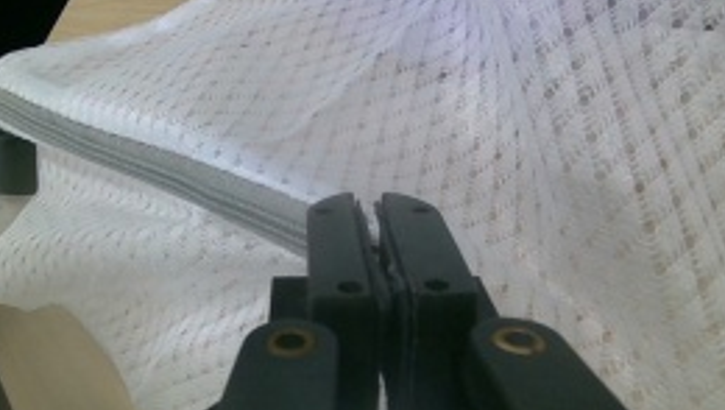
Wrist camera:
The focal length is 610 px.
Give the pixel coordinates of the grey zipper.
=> [143, 160]
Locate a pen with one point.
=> can't see any pen
